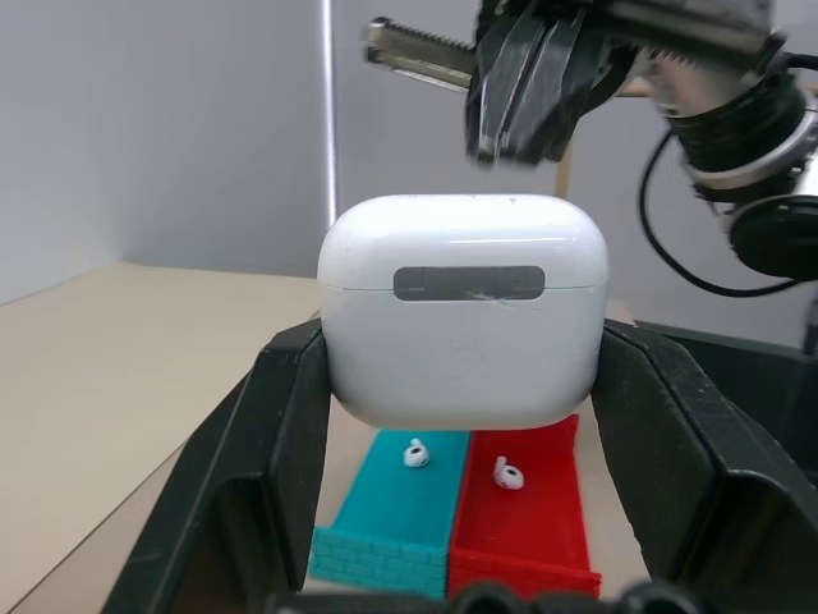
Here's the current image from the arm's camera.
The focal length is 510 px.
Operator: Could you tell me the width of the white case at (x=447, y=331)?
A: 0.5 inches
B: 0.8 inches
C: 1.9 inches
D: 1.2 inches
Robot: C
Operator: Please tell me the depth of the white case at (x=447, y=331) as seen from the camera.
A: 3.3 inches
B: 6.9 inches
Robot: A
